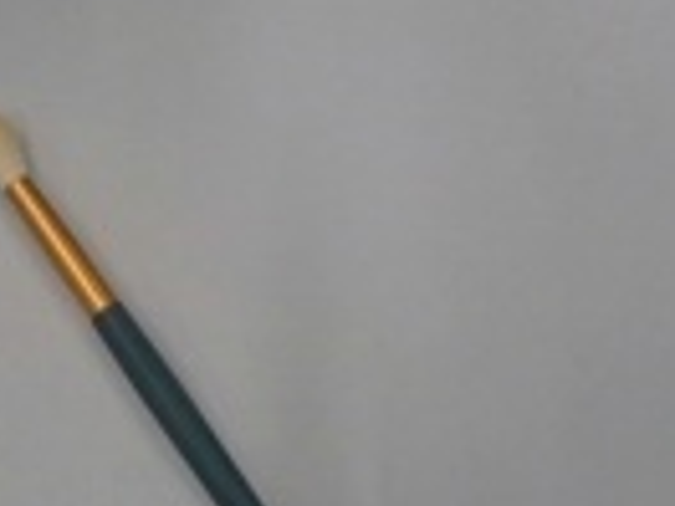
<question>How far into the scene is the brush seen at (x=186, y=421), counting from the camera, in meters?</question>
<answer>Approximately 0.221 m.</answer>
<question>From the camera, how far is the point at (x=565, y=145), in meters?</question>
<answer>That's 0.259 m.</answer>
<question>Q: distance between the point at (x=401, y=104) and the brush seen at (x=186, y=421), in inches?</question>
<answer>Estimated: 3.5 in.</answer>
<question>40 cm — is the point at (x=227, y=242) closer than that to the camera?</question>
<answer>Yes</answer>
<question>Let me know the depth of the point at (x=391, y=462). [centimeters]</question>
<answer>Roughly 22.9 cm.</answer>
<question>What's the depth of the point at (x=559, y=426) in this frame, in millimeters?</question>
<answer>It's about 235 mm away.</answer>
